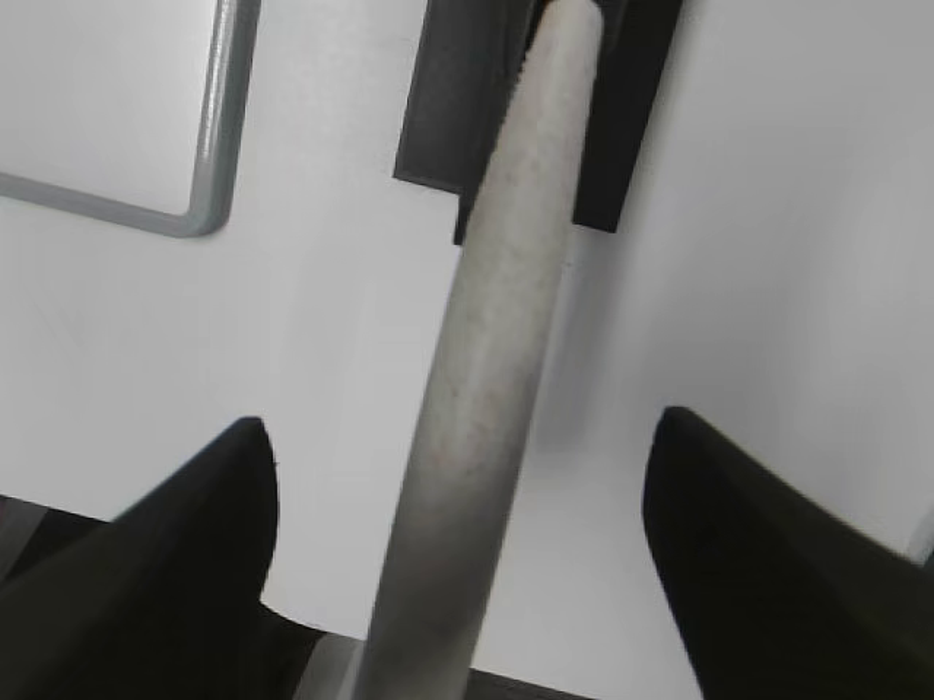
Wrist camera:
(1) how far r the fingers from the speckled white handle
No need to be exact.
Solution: about 1 inch
